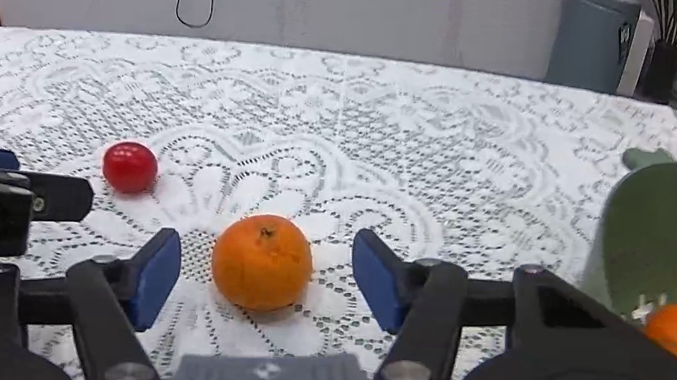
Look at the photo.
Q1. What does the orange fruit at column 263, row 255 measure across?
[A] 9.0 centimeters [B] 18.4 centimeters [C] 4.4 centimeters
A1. C

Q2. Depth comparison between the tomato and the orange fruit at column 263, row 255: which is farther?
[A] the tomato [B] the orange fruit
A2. A

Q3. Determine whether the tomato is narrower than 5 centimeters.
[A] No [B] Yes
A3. B

